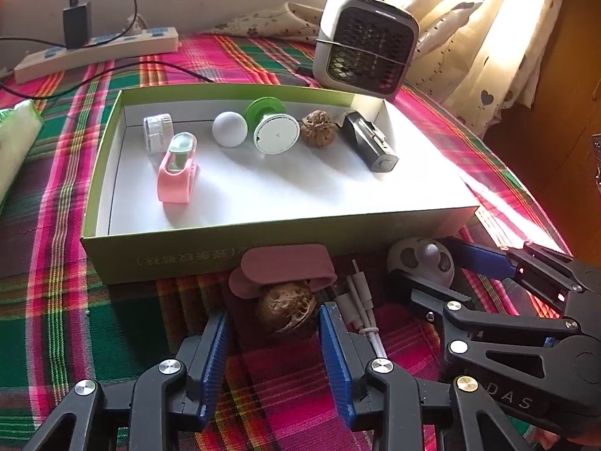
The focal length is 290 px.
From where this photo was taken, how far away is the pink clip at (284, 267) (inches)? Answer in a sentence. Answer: In camera coordinates, the pink clip at (284, 267) has a depth of 5 inches.
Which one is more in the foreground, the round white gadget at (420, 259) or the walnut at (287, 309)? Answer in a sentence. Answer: When the round white gadget at (420, 259) and the walnut at (287, 309) are compared by distance to the camera, the closer is the walnut.
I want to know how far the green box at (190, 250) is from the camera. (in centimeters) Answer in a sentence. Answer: The camera sees the green box at (190, 250) at a depth of 12 centimeters.
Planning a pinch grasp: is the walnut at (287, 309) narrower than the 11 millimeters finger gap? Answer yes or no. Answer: no
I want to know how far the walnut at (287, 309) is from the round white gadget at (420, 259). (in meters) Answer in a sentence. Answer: The round white gadget at (420, 259) lies at a distance from the walnut at (287, 309) of about 0.09 meters.
